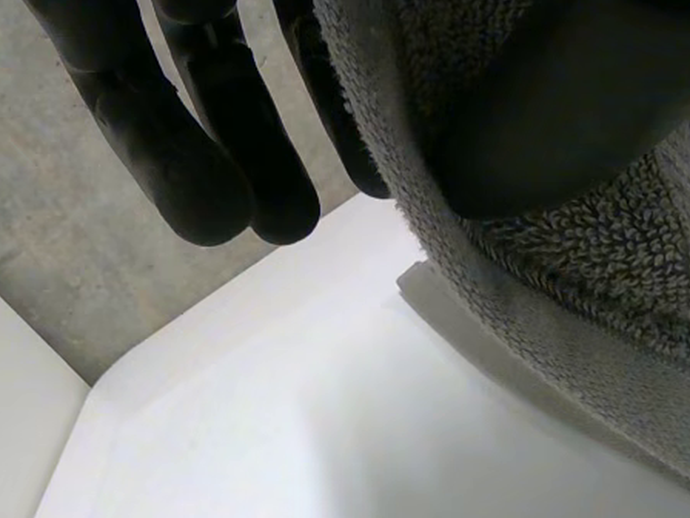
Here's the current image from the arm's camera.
Prompt: How much distance lies between the white bench near 351,489 and the spot at 105,312, point to point? Use centimetres.
Response: 43.1 cm

Prompt: Say the depth of the white bench near 351,489. Use centimetres.
Response: 23.9 cm

Prompt: The spot at 110,501 or the spot at 276,491: which one is nearer the camera?
Response: the spot at 276,491

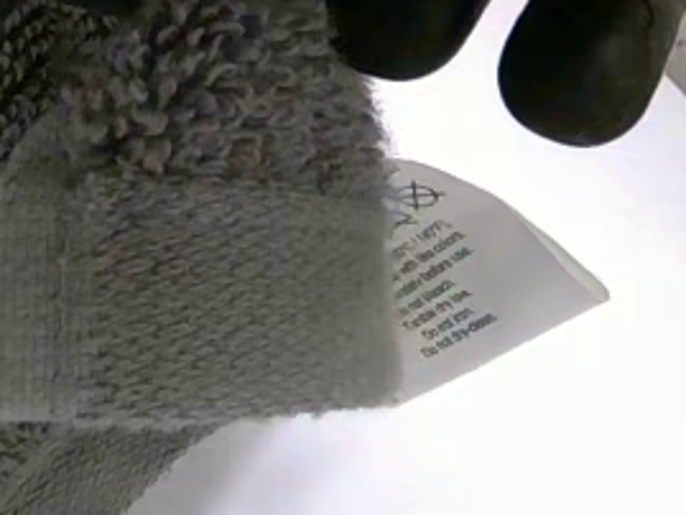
Prompt: How much distance lies between the spot at 447,131 and the spot at 557,195, point to point? Use centimetres.
Response: 5.8 cm

Prompt: Say the depth of the spot at 557,195. Use centimetres.
Response: 41.1 cm

Prompt: The spot at 501,480 or the spot at 447,131: which one is nearer the camera?
Response: the spot at 501,480

